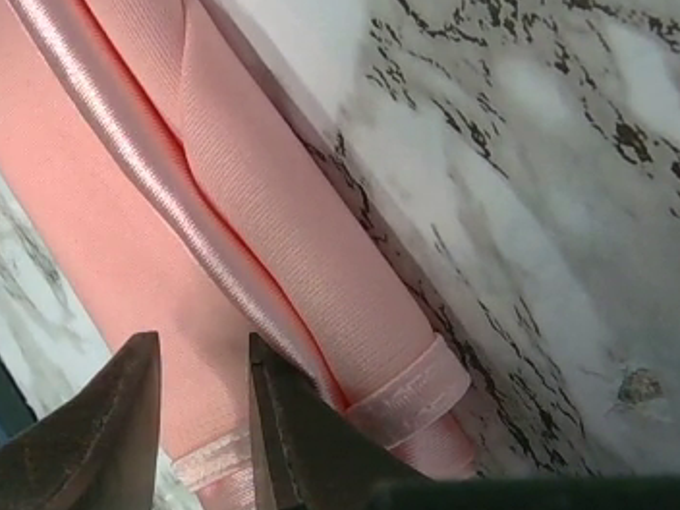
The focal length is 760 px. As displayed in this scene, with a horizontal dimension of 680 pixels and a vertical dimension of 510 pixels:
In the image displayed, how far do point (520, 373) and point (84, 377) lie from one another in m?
0.180

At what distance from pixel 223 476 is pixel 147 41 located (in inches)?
3.79

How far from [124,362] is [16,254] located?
142 mm

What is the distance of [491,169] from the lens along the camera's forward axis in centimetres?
10.2

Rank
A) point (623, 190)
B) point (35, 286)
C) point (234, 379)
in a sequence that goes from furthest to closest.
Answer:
point (35, 286) → point (234, 379) → point (623, 190)

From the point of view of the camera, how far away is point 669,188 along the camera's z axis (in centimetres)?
8.8

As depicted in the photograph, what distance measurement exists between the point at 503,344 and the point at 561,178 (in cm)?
2.9

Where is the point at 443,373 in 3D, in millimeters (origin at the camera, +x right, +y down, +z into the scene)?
(16, 18, 121)

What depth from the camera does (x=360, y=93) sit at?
11.1 centimetres

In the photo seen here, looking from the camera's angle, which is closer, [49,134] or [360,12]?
[360,12]

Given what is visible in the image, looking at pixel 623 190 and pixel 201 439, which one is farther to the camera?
pixel 201 439

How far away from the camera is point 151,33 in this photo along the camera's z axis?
4.82 inches

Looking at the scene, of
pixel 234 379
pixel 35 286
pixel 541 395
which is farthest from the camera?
pixel 35 286

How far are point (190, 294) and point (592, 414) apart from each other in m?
0.079

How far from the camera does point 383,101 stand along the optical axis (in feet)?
0.358

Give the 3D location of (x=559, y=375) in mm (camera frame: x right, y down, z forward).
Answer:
(30, 17, 111)

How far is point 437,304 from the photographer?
0.396ft

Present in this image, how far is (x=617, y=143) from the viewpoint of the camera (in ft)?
0.295

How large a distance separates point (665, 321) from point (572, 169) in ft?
0.070

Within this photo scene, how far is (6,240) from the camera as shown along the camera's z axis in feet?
0.801

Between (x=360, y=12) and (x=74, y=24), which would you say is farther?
(x=74, y=24)

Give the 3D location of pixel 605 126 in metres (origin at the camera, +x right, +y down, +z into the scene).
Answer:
(0.029, -0.014, 0.090)

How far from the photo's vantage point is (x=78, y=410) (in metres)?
0.100
